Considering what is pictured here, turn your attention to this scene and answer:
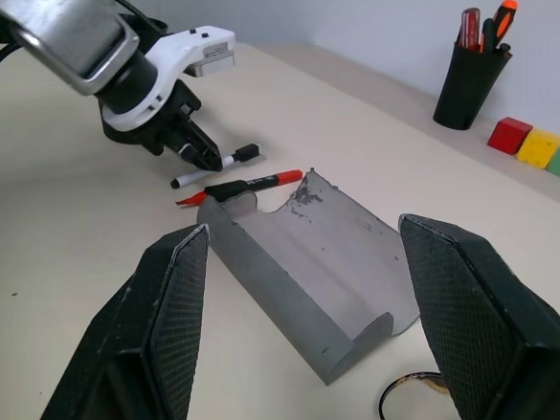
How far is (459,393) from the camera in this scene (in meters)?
0.074

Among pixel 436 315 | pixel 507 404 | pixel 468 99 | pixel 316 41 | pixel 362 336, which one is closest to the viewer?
pixel 507 404

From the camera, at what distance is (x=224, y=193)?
1.125ft

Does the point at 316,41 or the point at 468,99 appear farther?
the point at 316,41

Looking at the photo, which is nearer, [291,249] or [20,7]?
[20,7]

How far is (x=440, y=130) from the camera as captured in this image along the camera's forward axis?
61.1cm

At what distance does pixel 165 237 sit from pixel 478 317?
0.210 ft

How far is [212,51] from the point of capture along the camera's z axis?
1.014 feet

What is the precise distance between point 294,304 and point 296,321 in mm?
10

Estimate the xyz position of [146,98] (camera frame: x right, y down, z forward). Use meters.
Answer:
(-0.100, -0.084, 0.282)

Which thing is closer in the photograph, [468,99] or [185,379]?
[185,379]

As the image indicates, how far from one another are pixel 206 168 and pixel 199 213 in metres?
0.087

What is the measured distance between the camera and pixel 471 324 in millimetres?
69

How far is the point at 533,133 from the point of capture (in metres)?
0.554

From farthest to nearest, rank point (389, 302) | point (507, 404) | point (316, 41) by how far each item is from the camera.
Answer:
point (316, 41) → point (389, 302) → point (507, 404)

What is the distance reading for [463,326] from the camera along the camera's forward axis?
0.236 feet

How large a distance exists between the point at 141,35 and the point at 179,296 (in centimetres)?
33.7

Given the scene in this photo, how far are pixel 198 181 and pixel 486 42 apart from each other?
1.557 ft

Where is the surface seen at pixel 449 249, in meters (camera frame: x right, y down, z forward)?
(0.034, 0.008, 0.077)

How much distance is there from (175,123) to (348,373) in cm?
23.6

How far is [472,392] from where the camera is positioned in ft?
0.228

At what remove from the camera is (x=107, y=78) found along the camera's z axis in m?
0.253

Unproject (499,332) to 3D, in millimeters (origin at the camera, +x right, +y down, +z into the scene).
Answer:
(36, 20, 62)
